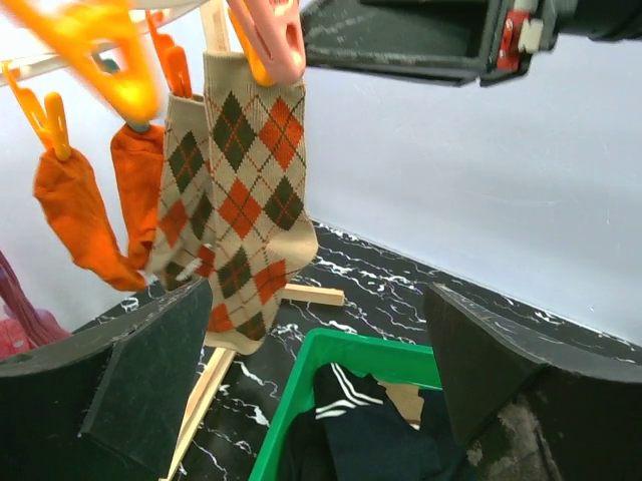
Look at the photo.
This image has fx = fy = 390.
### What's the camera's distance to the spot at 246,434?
0.466 metres

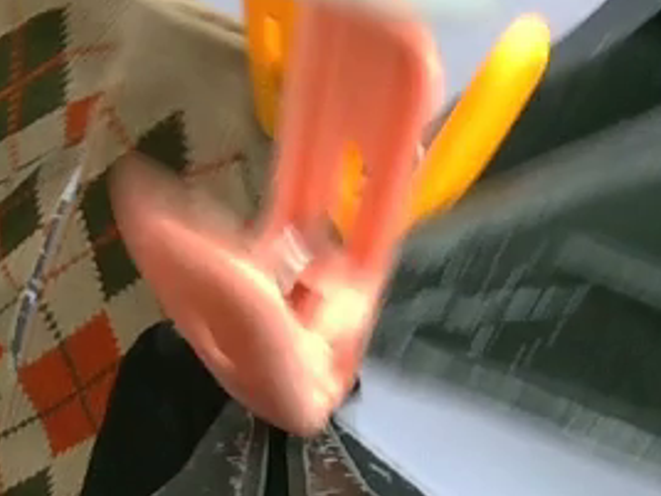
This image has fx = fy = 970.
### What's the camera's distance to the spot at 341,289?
0.124 metres

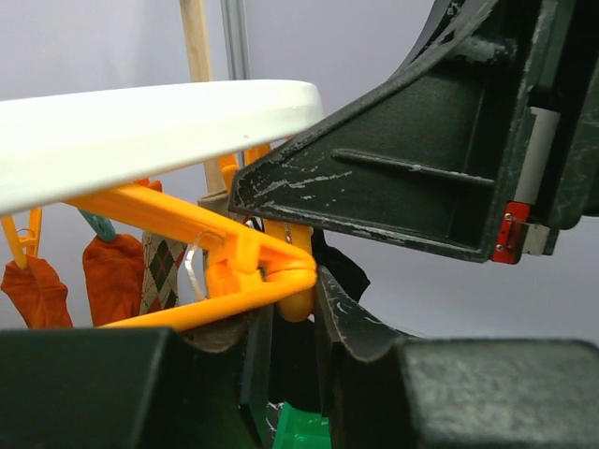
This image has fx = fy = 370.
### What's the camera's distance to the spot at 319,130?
0.112 metres

